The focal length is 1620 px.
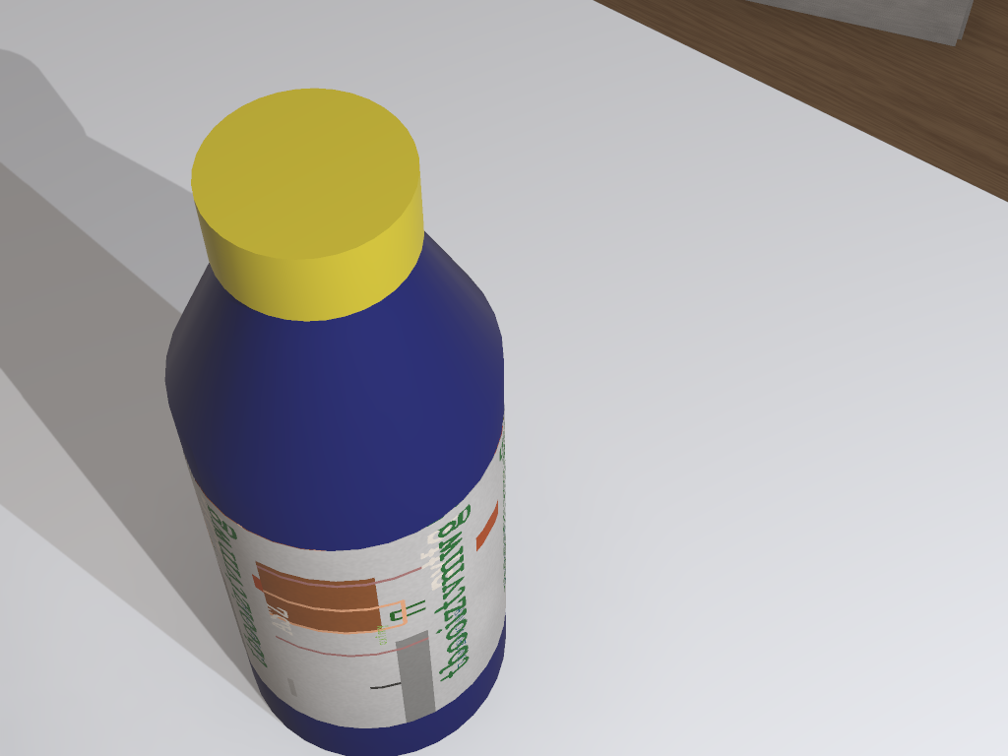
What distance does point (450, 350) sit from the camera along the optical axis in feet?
0.763

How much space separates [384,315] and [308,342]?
0.011m

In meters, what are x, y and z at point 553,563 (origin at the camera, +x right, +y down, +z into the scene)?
(0.010, 0.039, 0.337)

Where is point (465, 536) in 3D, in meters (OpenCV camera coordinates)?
(-0.006, 0.025, 0.259)

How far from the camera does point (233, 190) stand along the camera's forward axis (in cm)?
21.1

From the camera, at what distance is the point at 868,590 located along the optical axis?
33.3 centimetres

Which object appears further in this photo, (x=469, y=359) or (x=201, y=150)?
(x=469, y=359)

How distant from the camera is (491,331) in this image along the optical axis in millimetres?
246

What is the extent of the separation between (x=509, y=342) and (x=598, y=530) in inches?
2.06

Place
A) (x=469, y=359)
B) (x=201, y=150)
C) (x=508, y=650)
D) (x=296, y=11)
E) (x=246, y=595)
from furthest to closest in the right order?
(x=296, y=11) > (x=508, y=650) > (x=246, y=595) > (x=469, y=359) > (x=201, y=150)

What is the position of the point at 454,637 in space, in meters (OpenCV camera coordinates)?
(-0.009, 0.045, 0.283)

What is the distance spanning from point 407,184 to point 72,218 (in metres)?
0.202

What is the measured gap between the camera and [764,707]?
0.319m

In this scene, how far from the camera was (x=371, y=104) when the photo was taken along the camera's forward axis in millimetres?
219

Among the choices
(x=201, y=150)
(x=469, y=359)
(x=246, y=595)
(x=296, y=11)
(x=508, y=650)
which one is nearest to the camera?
(x=201, y=150)

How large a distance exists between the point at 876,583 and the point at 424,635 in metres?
0.108

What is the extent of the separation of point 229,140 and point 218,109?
202 mm

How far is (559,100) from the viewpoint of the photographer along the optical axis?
0.412m

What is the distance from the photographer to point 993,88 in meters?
1.523

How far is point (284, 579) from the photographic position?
10.04 inches

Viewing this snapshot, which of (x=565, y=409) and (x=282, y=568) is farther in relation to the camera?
(x=565, y=409)

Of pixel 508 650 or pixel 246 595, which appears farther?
pixel 508 650

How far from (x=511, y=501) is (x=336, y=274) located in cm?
14.5
